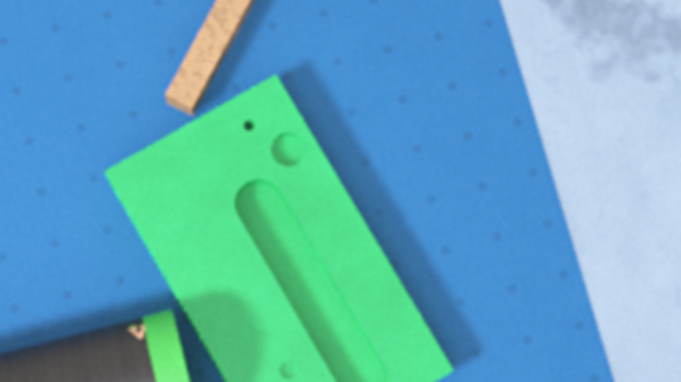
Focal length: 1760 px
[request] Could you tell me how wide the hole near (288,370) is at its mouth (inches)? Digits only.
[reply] 0.4
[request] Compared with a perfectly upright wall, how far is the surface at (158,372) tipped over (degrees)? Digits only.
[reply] 88
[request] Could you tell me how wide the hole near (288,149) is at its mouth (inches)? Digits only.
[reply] 0.7
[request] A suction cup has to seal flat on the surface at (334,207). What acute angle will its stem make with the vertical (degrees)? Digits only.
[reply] 0
